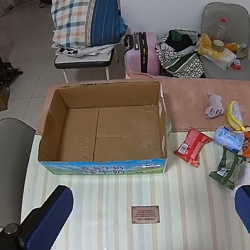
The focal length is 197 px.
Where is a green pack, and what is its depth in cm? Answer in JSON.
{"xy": [225, 168], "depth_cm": 53.5}
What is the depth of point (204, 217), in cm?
50.2
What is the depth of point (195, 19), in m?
1.272
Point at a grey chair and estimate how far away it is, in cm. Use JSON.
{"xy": [2, 167], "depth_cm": 47.7}
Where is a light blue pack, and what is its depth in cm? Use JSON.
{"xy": [228, 137], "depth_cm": 59.0}
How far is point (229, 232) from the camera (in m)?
0.477
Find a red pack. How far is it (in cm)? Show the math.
Position in the image: (192, 146)
Opposite edges: (184, 161), (201, 132)
Size in the image = sqrt((201 - 184)^2 + (161 - 132)^2) = 34 px
True size: about 10.5 cm
Depth = focal length * true size / size in the image = 197 * 10.5 / 34 = 60.8 cm
